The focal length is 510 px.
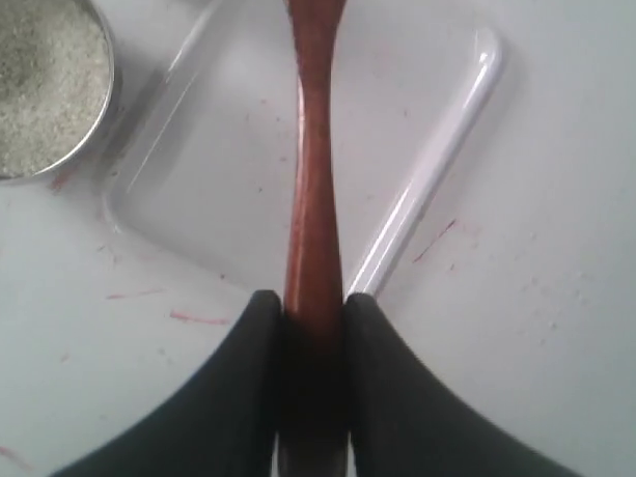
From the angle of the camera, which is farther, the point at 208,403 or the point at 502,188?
the point at 502,188

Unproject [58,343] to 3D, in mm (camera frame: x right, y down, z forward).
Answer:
(-180, 73, 360)

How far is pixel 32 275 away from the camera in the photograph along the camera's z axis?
360mm

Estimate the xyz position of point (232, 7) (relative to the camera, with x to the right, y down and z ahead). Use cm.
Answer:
(-6.3, -17.0, 37.2)

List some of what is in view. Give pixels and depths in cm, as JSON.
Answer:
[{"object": "dark reddish-brown wooden spoon", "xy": [312, 176], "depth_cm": 11.5}]

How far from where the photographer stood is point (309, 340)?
0.109 metres

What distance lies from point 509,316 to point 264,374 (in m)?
0.323

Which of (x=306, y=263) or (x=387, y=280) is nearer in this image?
(x=306, y=263)

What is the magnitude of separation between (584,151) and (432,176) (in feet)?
0.384

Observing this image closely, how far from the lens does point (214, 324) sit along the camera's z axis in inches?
14.35

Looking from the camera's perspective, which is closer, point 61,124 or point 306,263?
point 306,263

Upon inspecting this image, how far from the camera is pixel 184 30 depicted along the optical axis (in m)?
0.370

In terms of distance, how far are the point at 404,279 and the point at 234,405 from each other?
0.304m

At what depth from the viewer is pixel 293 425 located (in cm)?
10.8

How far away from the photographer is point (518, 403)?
374mm

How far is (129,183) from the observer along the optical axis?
1.194ft

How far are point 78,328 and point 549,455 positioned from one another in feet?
1.125

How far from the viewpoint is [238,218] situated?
36.7 centimetres
